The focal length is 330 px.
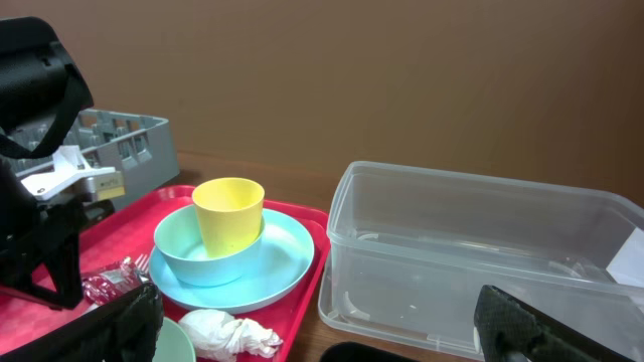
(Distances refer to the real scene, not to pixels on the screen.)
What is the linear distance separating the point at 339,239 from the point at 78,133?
0.624 metres

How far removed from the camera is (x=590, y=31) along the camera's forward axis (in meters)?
0.454

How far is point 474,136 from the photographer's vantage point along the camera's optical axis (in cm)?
55.5

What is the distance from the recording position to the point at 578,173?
53.9 centimetres

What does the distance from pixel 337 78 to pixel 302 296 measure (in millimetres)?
380

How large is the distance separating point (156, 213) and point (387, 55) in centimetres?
43.8

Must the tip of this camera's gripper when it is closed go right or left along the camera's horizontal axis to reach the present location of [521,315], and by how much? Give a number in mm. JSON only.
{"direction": "right", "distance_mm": 47}

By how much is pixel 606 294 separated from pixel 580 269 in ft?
0.652

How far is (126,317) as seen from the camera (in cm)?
7.7

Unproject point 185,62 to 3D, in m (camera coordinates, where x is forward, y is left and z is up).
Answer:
(0.630, 0.259, 0.227)

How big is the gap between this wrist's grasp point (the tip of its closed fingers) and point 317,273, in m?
0.274

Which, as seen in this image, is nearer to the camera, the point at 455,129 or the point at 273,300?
the point at 273,300

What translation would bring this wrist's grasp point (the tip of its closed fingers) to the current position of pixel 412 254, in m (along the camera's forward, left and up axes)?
(0.164, -0.074, -0.025)

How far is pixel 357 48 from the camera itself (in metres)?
0.542

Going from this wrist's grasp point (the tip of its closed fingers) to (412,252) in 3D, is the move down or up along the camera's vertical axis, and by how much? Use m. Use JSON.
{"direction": "down", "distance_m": 0.023}

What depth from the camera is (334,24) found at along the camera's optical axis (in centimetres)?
53.5

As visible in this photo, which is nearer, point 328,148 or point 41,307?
point 41,307

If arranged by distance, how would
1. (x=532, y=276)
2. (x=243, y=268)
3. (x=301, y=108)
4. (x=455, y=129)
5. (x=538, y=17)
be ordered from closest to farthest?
(x=532, y=276)
(x=243, y=268)
(x=538, y=17)
(x=455, y=129)
(x=301, y=108)

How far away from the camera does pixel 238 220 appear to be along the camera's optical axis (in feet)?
1.077

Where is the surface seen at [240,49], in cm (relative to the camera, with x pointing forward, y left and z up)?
(59.2, 14.2, 23.7)

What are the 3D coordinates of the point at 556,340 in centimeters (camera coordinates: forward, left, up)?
(6.4, -4.7, -3.2)

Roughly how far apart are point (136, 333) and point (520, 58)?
0.582 meters

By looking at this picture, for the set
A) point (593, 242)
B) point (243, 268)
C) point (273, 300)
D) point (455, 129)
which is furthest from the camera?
point (455, 129)

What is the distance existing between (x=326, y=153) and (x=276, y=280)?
0.327 m

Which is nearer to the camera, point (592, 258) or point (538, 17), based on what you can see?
point (592, 258)

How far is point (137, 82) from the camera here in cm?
67.6

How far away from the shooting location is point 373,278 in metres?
0.288
